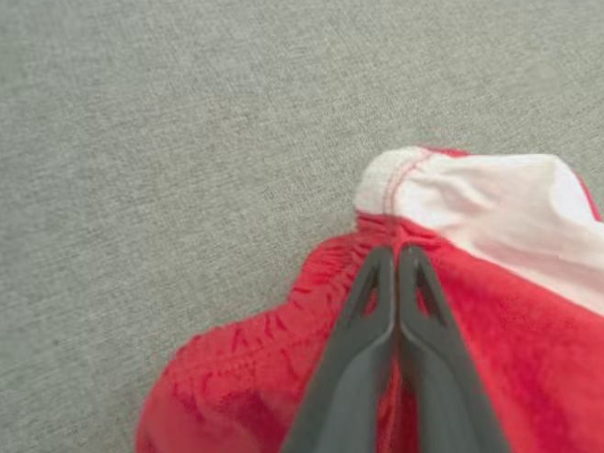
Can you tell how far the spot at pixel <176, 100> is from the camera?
7.0 inches
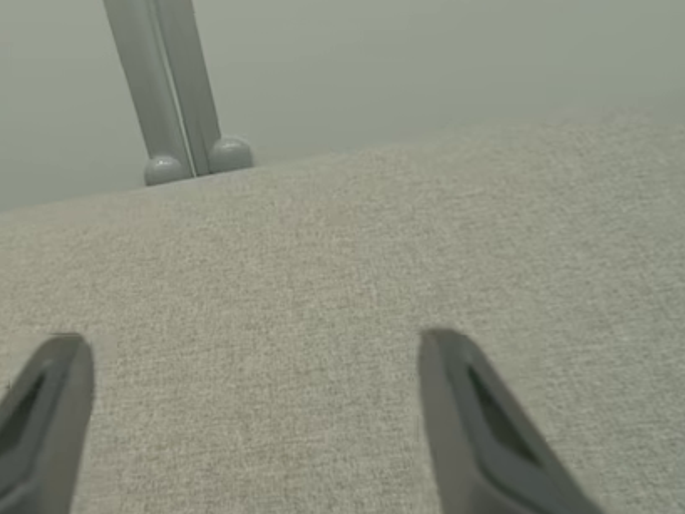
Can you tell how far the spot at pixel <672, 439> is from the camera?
9.7 inches
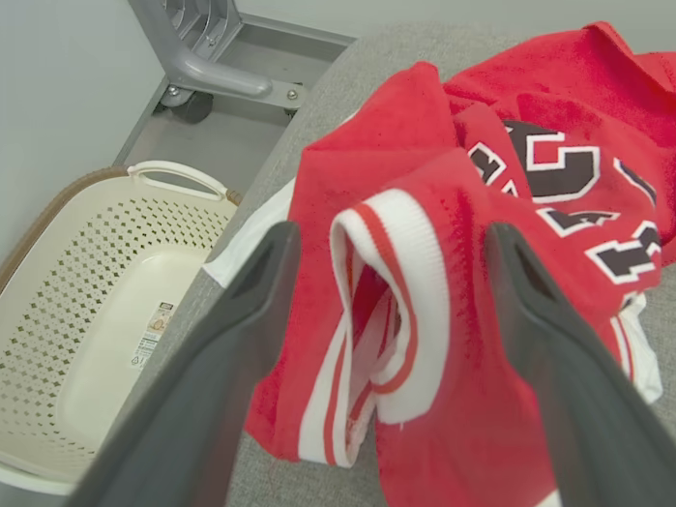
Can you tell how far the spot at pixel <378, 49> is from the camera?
12.9 inches
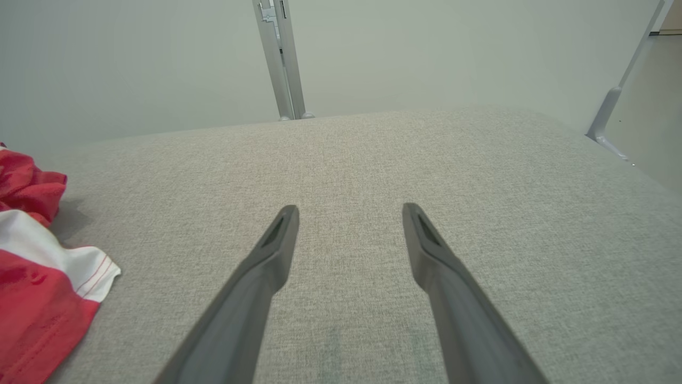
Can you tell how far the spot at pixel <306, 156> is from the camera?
11.4 inches
